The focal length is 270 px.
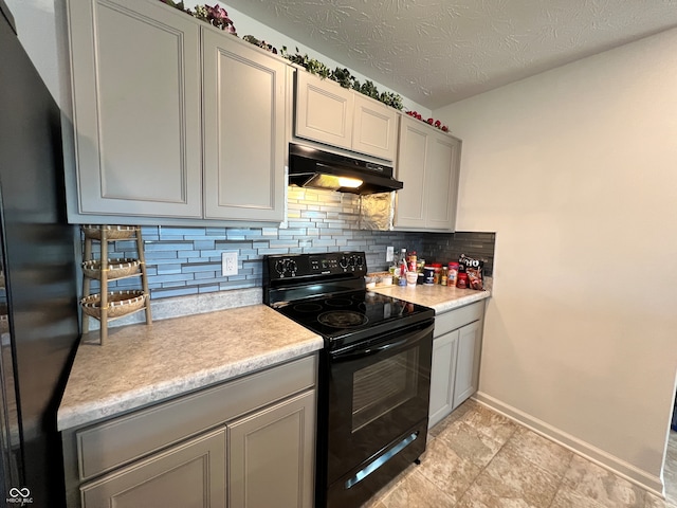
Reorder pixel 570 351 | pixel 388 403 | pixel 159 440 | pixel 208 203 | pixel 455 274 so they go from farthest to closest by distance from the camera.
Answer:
1. pixel 455 274
2. pixel 570 351
3. pixel 388 403
4. pixel 208 203
5. pixel 159 440

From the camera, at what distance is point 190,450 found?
0.89 m

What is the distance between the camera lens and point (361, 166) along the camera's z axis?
162 centimetres

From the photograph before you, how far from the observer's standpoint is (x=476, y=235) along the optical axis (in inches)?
89.0

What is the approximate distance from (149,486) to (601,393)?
238 centimetres

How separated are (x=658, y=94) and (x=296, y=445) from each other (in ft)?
8.44

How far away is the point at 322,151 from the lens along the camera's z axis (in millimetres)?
1465

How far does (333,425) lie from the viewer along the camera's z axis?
1184 mm

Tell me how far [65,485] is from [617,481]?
2606 mm

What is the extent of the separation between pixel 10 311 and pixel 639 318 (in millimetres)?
2591

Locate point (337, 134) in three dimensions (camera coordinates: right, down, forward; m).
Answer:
(0.00, -0.67, 1.52)

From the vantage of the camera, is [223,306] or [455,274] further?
[455,274]

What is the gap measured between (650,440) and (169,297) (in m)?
2.74

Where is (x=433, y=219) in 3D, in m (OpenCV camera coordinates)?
(0.76, -0.28, 2.18)

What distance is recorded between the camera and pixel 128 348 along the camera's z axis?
3.32 ft

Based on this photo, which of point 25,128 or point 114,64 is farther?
point 114,64

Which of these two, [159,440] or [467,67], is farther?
[467,67]

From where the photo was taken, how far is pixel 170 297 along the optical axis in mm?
1335

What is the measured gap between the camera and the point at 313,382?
1183 millimetres

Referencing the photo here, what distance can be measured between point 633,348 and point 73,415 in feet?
8.40

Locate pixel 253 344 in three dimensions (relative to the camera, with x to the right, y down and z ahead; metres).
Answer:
(-0.34, 0.36, 1.08)

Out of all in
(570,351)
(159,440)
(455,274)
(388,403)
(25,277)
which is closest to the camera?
(25,277)

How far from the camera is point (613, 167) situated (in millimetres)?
1615
